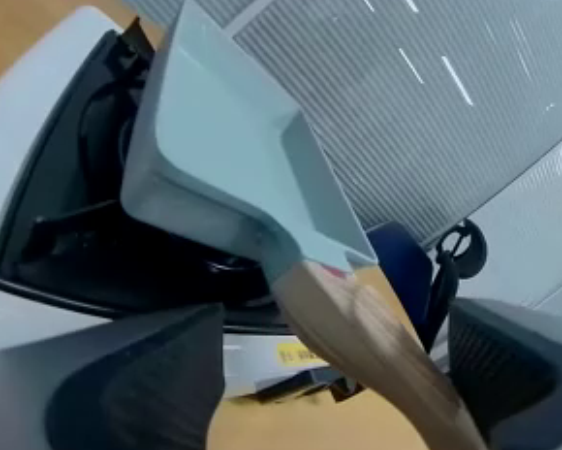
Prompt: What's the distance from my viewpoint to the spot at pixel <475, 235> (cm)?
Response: Somewhere near 80.3 centimetres.

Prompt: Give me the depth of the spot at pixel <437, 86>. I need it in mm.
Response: It's about 753 millimetres away.

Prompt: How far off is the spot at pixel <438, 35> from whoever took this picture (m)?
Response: That's 0.664 metres.

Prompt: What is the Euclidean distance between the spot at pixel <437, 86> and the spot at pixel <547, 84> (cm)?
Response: Somewhere around 48.0 centimetres.

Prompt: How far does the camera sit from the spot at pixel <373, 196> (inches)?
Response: 38.9 inches from the camera.

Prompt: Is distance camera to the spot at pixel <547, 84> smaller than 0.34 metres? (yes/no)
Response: no

